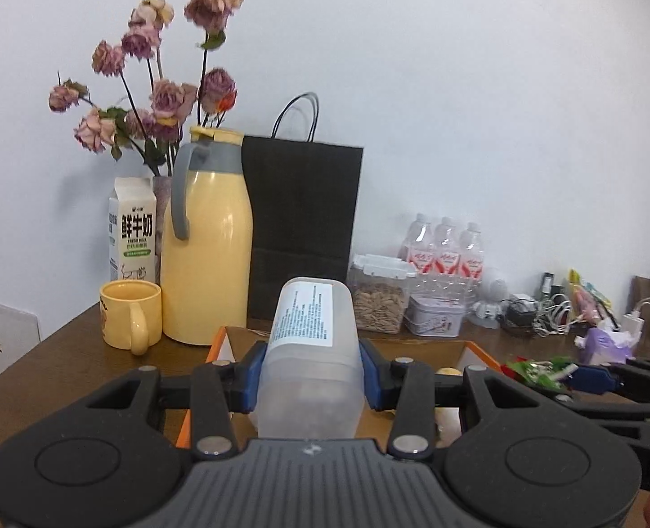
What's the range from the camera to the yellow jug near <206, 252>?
~43.6 cm

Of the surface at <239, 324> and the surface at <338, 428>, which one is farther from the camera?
the surface at <239, 324>

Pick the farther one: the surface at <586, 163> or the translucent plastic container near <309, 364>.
the surface at <586, 163>

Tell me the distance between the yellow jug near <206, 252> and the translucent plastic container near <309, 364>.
~35.6 cm

